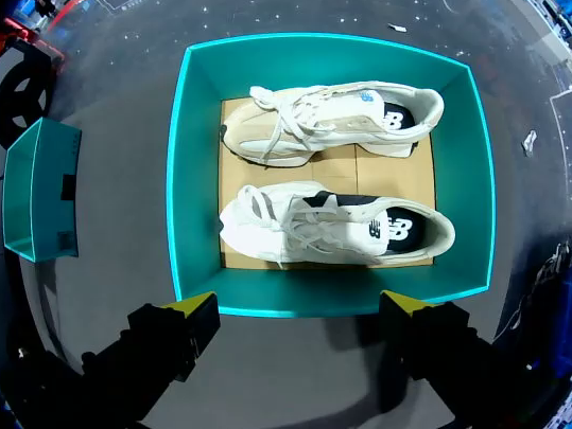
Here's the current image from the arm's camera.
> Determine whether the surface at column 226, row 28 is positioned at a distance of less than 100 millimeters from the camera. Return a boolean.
false
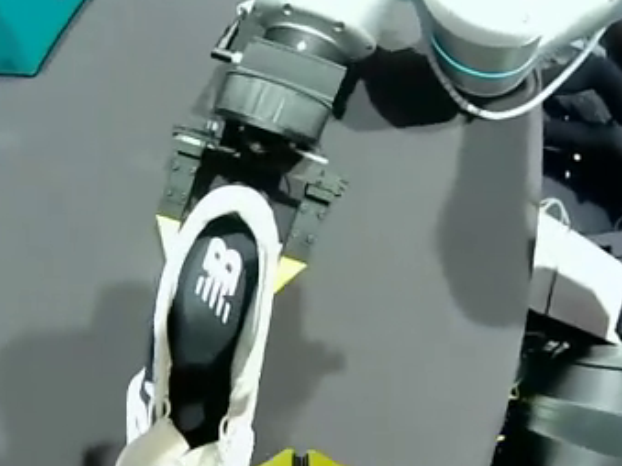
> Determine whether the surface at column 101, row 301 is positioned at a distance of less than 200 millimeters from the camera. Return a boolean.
false
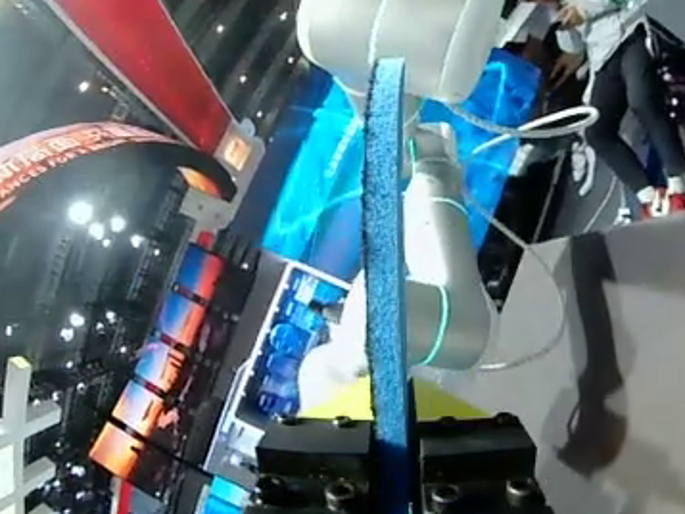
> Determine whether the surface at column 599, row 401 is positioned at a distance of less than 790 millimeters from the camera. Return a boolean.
true
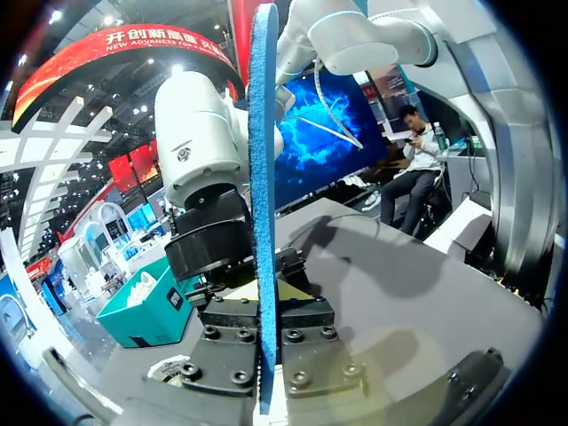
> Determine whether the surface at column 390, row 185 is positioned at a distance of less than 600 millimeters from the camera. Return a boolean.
false
